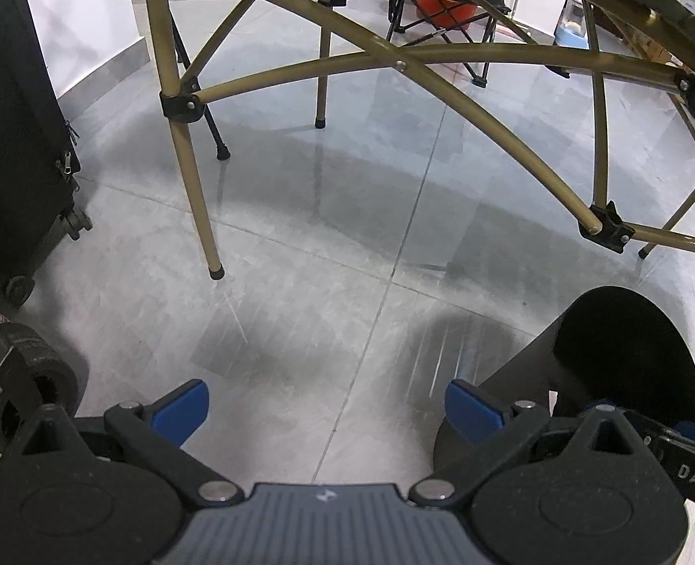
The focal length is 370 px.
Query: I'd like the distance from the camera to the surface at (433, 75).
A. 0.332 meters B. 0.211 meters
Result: B
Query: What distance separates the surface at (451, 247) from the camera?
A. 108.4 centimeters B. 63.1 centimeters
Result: B
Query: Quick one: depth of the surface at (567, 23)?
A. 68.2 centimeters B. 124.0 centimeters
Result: B
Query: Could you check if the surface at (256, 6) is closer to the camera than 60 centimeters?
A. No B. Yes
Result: A
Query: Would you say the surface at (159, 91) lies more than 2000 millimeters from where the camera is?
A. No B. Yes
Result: A
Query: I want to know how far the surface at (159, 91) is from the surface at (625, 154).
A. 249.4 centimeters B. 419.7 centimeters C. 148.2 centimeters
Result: C
